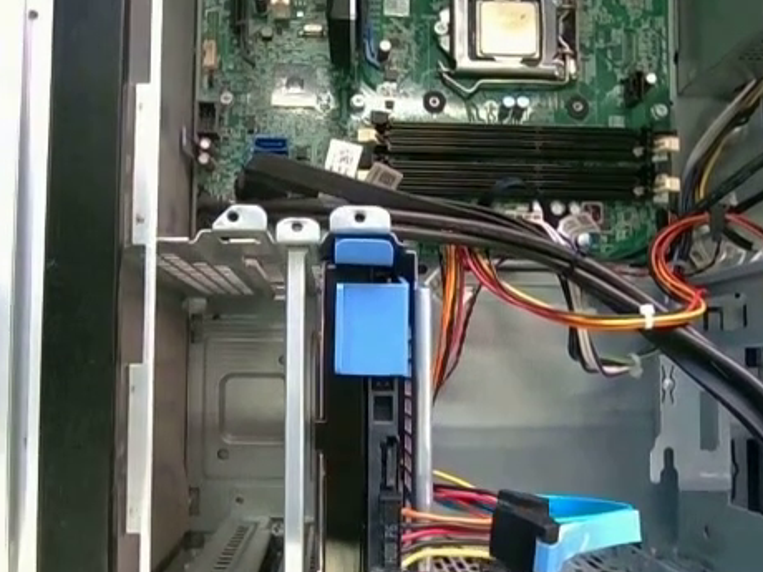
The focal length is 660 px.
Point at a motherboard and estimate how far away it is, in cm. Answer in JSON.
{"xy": [490, 67], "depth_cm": 33.3}
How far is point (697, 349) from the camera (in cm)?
24.7
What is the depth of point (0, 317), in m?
0.34
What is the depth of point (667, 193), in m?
0.32
